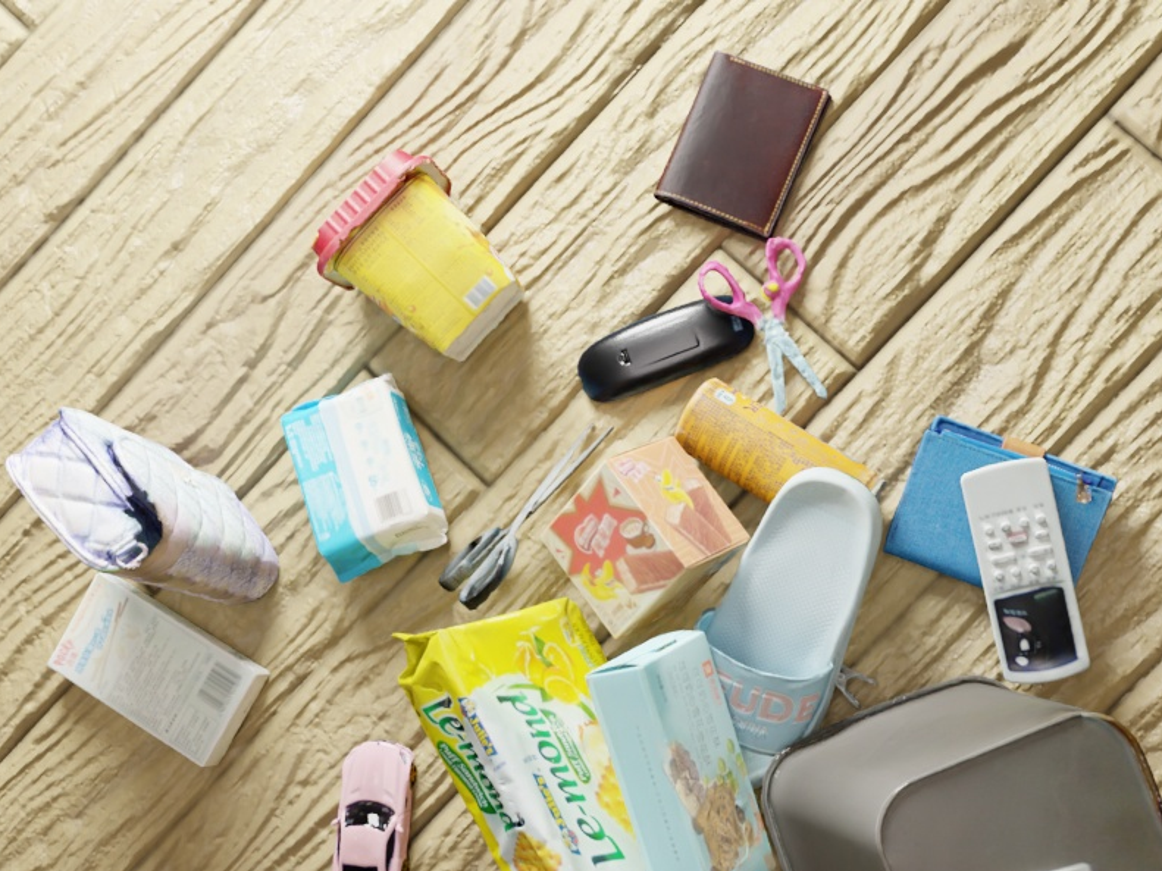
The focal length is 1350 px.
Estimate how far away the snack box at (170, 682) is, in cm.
103.8
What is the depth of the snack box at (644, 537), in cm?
93.3
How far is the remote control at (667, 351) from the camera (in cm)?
99.2
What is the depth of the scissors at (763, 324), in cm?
97.6
